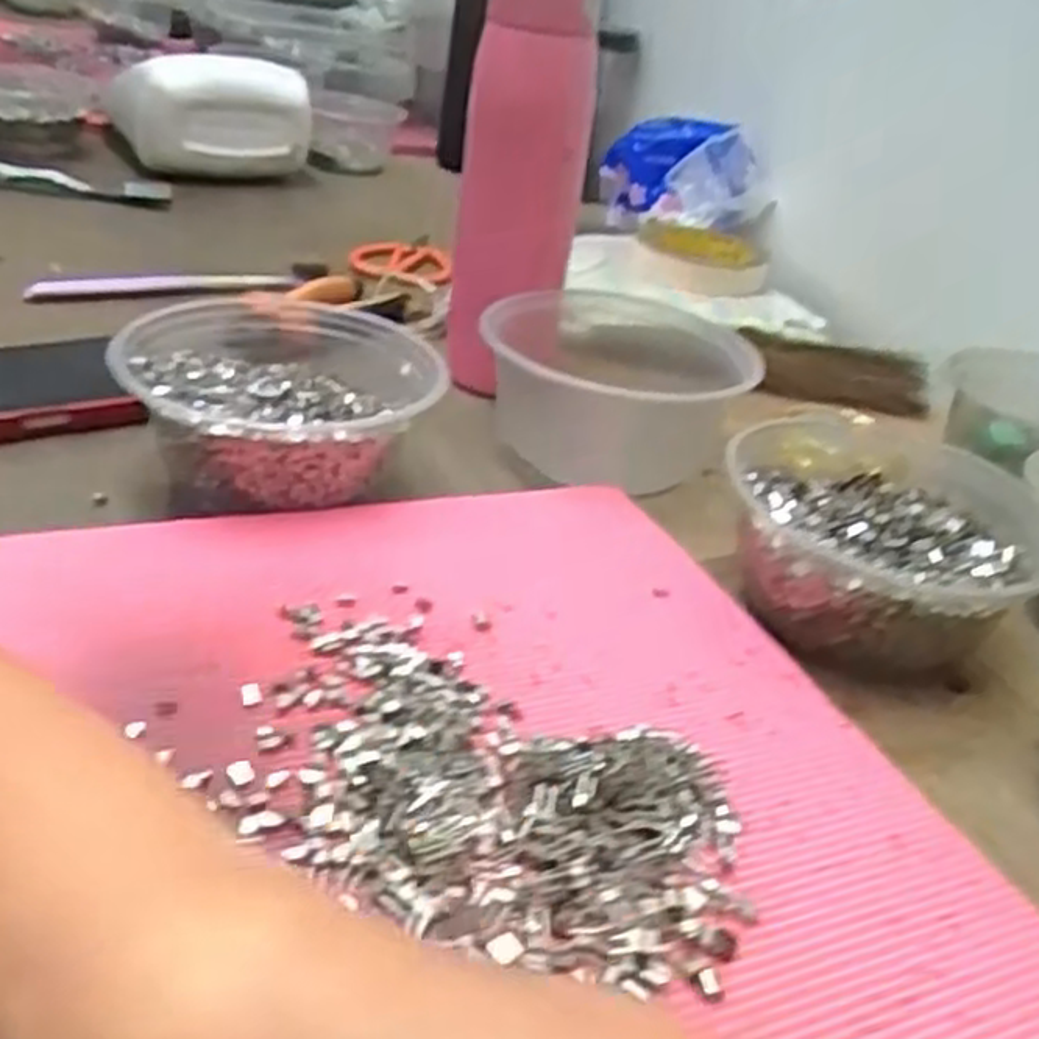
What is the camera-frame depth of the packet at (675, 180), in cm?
91.0
